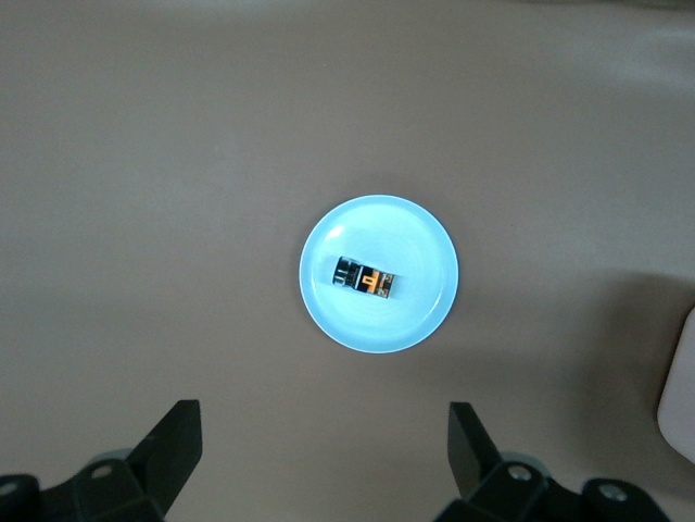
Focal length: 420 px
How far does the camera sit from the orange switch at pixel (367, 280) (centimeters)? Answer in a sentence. The camera sees the orange switch at pixel (367, 280) at a depth of 47.4 centimeters.
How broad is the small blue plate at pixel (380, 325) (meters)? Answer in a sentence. The small blue plate at pixel (380, 325) has a width of 0.187 meters.
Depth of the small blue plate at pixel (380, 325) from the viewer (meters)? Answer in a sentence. The estimated depth of the small blue plate at pixel (380, 325) from the camera is 0.510 meters.
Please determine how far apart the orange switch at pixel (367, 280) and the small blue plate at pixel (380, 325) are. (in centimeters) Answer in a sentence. Measured point to point, the orange switch at pixel (367, 280) and the small blue plate at pixel (380, 325) are 6.9 centimeters apart.
